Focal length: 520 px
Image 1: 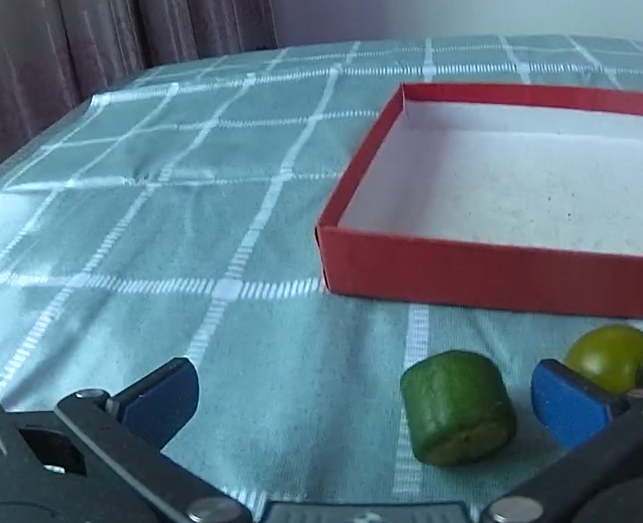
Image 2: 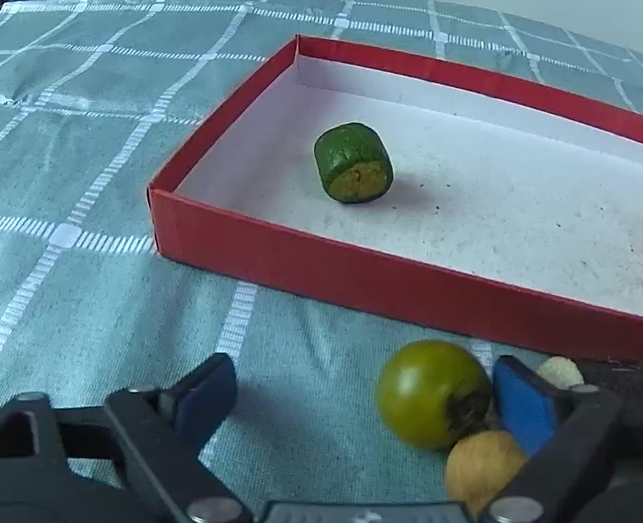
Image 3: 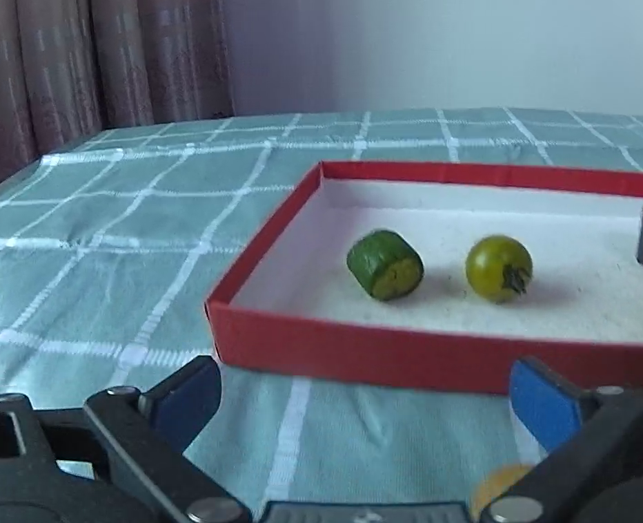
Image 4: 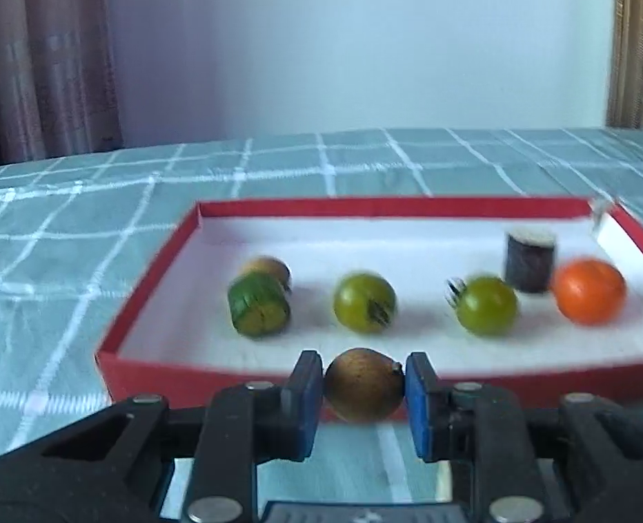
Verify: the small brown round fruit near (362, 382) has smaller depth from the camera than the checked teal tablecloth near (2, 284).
yes

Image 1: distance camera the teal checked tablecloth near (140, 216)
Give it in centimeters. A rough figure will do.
31 cm

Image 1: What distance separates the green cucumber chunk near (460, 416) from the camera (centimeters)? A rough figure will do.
14 cm

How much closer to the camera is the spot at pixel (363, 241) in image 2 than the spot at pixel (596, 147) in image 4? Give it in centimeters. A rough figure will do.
39 cm

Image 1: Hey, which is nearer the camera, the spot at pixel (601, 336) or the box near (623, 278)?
the spot at pixel (601, 336)

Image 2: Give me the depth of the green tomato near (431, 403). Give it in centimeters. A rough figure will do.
13 cm

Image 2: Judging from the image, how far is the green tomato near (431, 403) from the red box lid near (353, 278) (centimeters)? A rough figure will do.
6 cm

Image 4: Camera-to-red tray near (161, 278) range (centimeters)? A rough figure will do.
31 cm

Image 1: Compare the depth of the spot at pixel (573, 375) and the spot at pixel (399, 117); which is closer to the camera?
the spot at pixel (573, 375)

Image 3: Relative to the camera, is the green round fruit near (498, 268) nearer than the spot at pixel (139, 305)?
yes

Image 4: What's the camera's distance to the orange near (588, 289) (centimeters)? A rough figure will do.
27 cm

